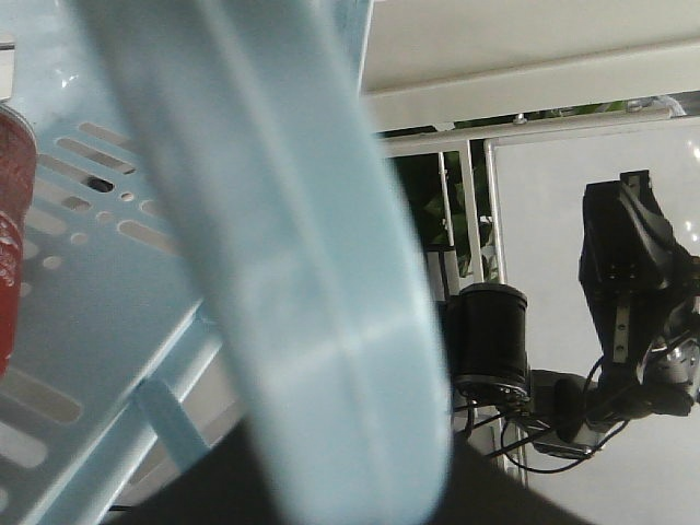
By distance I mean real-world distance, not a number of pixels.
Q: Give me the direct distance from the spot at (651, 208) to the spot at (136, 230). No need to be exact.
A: roughly 332 mm
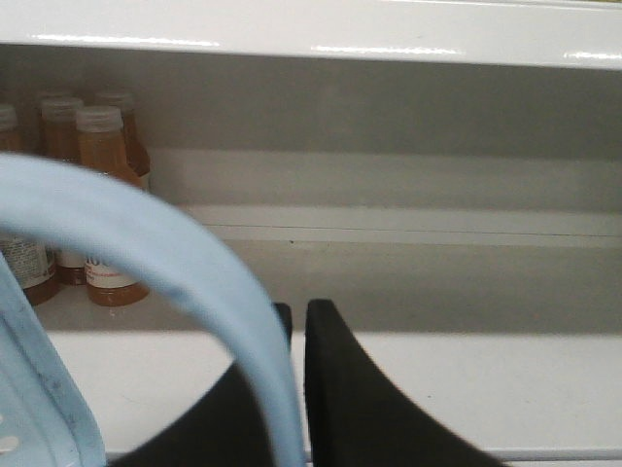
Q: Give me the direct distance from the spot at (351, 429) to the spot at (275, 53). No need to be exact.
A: roughly 205 mm
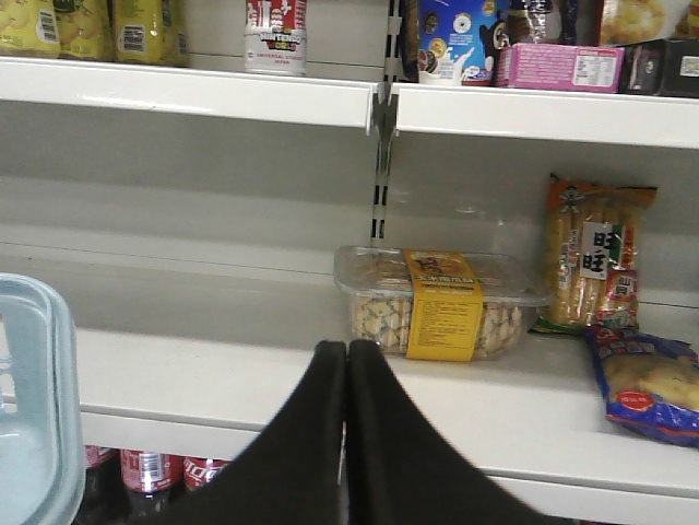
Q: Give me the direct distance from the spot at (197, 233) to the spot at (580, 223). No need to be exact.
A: roughly 531 mm
